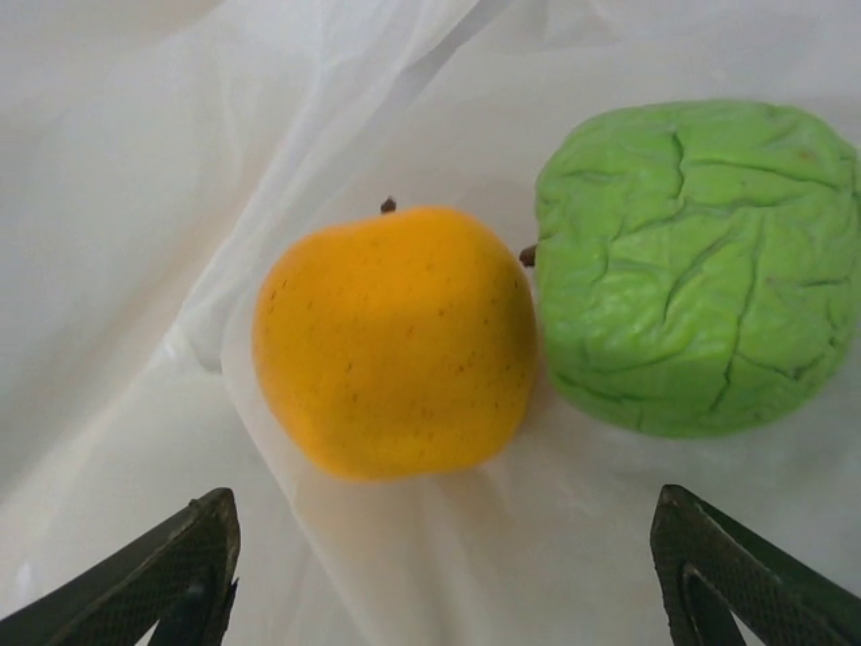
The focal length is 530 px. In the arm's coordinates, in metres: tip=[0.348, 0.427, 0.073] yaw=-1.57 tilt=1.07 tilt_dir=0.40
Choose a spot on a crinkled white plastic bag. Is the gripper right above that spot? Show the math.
Crinkled white plastic bag: pixel (521, 548)
Where the gripper would land: (580, 543)
Error right in the image ~ -0.018 m
Error up in the image ~ 0.000 m
Image right, in the arm's axes = (cos(yaw), sin(yaw)) = (cos(-1.57), sin(-1.57)) = (0.001, -1.000)
Image up, in the arm's axes = (-sin(yaw), cos(yaw)) = (1.000, 0.001)
Move = error right * image right + error up * image up = -0.018 * (0.001, -1.000) + 0.000 * (1.000, 0.001) = (0.000, 0.018) m
New position = tip + move = (0.348, 0.427) + (0.000, 0.018) = (0.348, 0.445) m
Distance to move = sqrt(0.000**2 + 0.018**2) = 0.018 m
Lined up (within 0.02 m)? 0.018 < 0.02, so yes
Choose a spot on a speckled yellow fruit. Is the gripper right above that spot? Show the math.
Speckled yellow fruit: pixel (396, 343)
Where the gripper would land: (580, 543)
Error right in the image ~ -0.015 m
Error up in the image ~ 0.039 m
Image right, in the arm's axes = (cos(yaw), sin(yaw)) = (cos(-1.57), sin(-1.57)) = (0.001, -1.000)
Image up, in the arm's axes = (-sin(yaw), cos(yaw)) = (1.000, 0.001)
Move = error right * image right + error up * image up = -0.015 * (0.001, -1.000) + 0.039 * (1.000, 0.001) = (0.039, 0.015) m
New position = tip + move = (0.348, 0.427) + (0.039, 0.015) = (0.387, 0.442) m
Distance to move = sqrt(0.039**2 + 0.015**2) = 0.042 m
Lined up (within 0.02 m)? 0.042 >= 0.02, so no
